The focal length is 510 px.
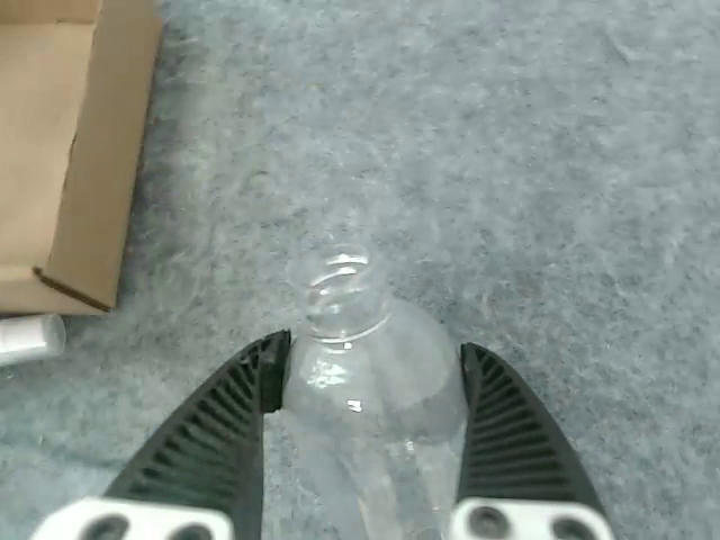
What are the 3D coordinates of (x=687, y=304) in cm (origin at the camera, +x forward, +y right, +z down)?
(20.6, 12.9, 1.3)

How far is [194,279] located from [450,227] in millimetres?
112

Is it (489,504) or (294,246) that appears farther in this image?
(294,246)

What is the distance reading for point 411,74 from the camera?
0.241 meters

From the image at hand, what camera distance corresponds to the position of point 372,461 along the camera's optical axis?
132mm

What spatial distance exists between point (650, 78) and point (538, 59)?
0.052 meters

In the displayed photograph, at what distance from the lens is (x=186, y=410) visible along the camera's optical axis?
101 mm

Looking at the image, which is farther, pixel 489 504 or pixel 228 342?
pixel 228 342

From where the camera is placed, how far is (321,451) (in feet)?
0.440

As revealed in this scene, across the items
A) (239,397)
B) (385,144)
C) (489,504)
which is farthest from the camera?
(385,144)

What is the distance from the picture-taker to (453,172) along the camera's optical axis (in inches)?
8.88

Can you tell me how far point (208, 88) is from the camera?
0.793ft

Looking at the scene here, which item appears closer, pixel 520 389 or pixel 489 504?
pixel 489 504

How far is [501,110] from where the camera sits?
9.20 inches

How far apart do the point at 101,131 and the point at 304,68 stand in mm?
97

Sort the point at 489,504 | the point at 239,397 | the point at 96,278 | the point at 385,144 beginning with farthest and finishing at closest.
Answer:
the point at 385,144 → the point at 96,278 → the point at 239,397 → the point at 489,504

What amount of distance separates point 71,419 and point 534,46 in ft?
0.855

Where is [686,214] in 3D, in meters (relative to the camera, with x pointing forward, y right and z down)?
(0.217, 0.135, -0.024)

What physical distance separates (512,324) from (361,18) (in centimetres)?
16.5

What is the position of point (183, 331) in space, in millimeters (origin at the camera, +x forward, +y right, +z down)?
(210, -77, 25)

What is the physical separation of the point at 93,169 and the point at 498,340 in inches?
6.60

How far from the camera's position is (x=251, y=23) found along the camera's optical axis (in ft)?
0.825

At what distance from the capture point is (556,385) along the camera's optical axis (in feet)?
0.652
